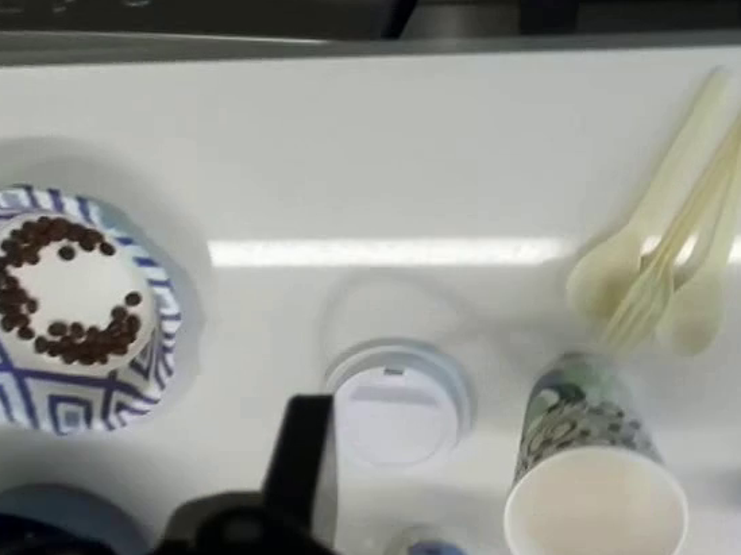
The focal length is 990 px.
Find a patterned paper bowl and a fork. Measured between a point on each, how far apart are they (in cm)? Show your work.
Patterned paper bowl: pixel (50, 396), depth ≈ 57.5 cm
Fork: pixel (637, 315), depth ≈ 54.2 cm
Offset in the image plane ≈ 33.7 cm
Depth offset = 57.5 - 54.2 = 3.3 cm
Total distance = √(offset in the image plane² + depth offset²) = √(33.7² + 3.3²) = 33.9 cm
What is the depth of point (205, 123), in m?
0.518
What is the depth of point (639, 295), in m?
0.537
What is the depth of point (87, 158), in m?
0.533
